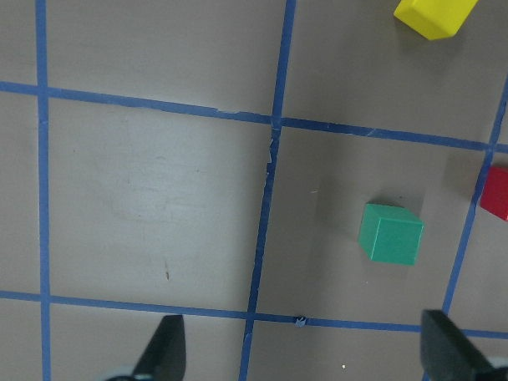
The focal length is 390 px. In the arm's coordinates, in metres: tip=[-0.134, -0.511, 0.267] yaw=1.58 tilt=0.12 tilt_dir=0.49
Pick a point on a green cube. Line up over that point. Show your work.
Green cube: at (390, 230)
Spot straight below the gripper: (268, 180)
Gap right in the image: about 0.123 m
Gap up in the image: about -0.046 m
Image right, in the arm's axes = (cos(yaw), sin(yaw)) = (cos(1.58), sin(1.58)) = (-0.009, 1.000)
Image up, in the arm's axes = (-sin(yaw), cos(yaw)) = (-1.000, -0.009)
Move = gap right * image right + gap up * image up = 0.123 * (-0.009, 1.000) + (-0.046) * (-1.000, -0.009) = (0.045, 0.123) m
Target = tip + move = (-0.134, -0.511) + (0.045, 0.123) = (-0.089, -0.388) m
Distance to move = sqrt(0.045^2 + 0.123^2) = 0.131 m
Already lined up (within 0.02 m)? 0.131 >= 0.02, so no
